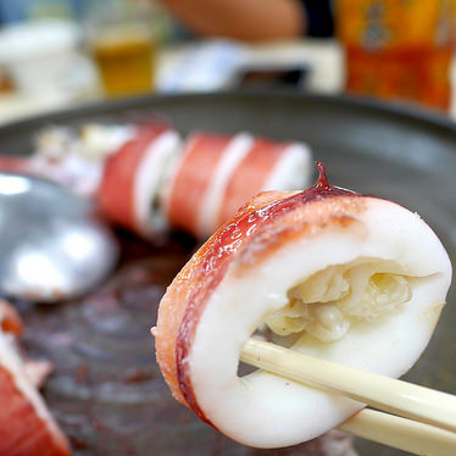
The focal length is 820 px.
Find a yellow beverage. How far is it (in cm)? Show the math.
Position in the image: (124, 62)
Opposite edges: (99, 37), (151, 89)
Span in pixels = sqrt((151 - 99)**2 + (89 - 37)**2) = 74 px
Physical span ~ 5.9 cm
Distance from the camera = focal length * physical span / span in pixels = 820 * 5.9 / 74 = 65.4 cm
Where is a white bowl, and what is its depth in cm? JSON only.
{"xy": [34, 55], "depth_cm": 68.8}
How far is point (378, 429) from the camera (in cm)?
29.1
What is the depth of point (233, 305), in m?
0.27
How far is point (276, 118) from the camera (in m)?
0.55
